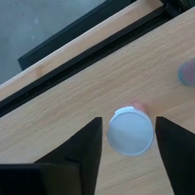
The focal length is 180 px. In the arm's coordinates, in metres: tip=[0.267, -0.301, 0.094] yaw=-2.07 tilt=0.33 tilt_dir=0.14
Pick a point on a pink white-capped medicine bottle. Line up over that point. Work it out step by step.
Pink white-capped medicine bottle: pixel (130, 131)
Going straight down, the gripper lands at: (133, 126)
Gap right in the picture ≈ -0.001 m
Gap up in the picture ≈ 0.000 m
Picture right, in the arm's axes = (cos(yaw), sin(yaw)) = (cos(-2.07), sin(-2.07)) = (-0.479, -0.878)
Picture up, in the arm's axes = (-sin(yaw), cos(yaw)) = (0.878, -0.479)
Move = gap right * picture right + gap up * picture up = -0.001 * (-0.479, -0.878) + 0.000 * (0.878, -0.479) = (0.000, 0.001) m
Goal = tip + move = (0.267, -0.301) + (0.000, 0.001) = (0.267, -0.300) m
Length of the move = sqrt(0.000^2 + 0.001^2) = 0.001 m
Lined up before the move (within 0.02 m)? 0.001 < 0.02, so yes
